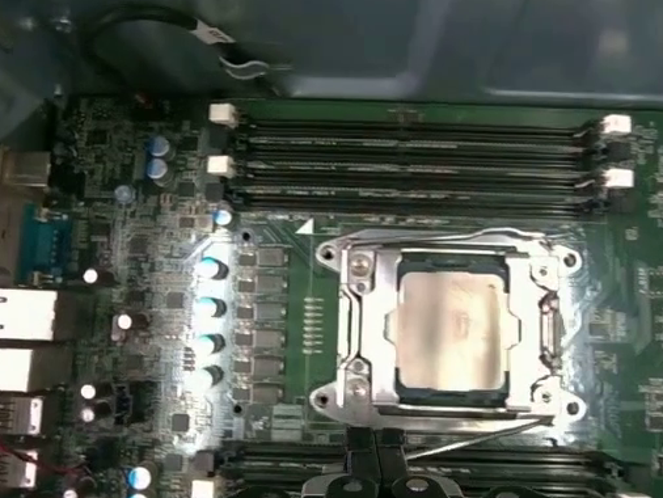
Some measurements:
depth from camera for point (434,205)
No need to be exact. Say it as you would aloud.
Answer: twenty centimetres
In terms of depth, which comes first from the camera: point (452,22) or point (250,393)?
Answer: point (452,22)
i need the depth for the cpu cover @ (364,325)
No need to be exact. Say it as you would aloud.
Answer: nineteen centimetres
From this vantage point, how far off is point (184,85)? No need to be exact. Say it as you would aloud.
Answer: twenty-one centimetres
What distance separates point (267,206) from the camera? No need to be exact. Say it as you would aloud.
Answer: twenty centimetres
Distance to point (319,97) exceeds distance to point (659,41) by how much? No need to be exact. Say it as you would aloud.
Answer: five centimetres
